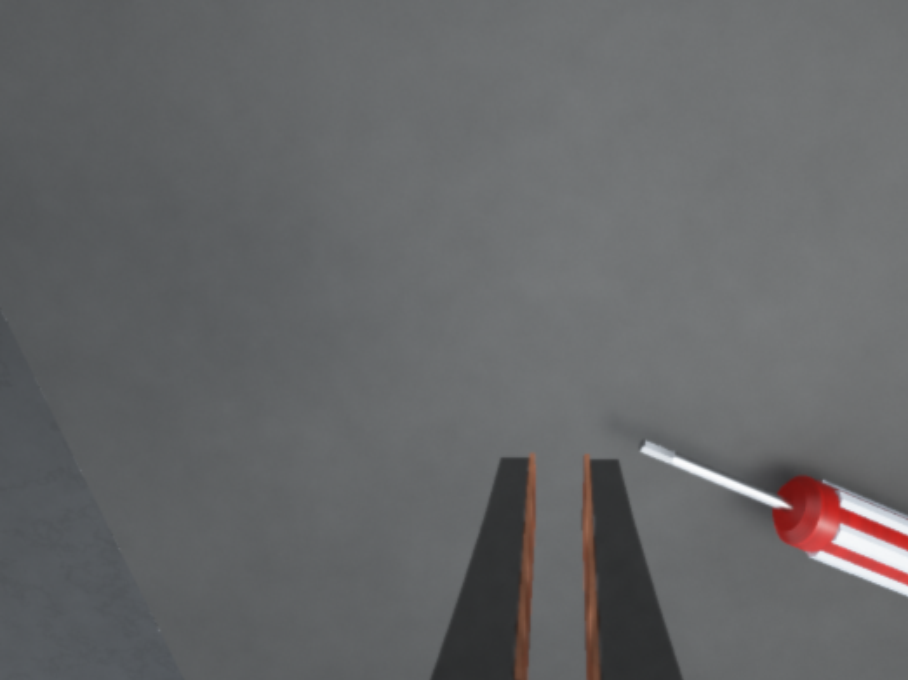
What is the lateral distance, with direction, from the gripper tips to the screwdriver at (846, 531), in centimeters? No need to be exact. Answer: 8 centimeters right or so.
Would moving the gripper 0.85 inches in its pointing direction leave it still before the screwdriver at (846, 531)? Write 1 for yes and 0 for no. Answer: 1
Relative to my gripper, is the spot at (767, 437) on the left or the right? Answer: right
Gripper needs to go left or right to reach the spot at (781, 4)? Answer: Going by the photo, right.
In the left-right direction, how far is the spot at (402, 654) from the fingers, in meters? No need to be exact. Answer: About 0.06 meters left.
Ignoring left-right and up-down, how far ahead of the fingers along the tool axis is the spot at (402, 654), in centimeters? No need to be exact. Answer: 6 centimeters.
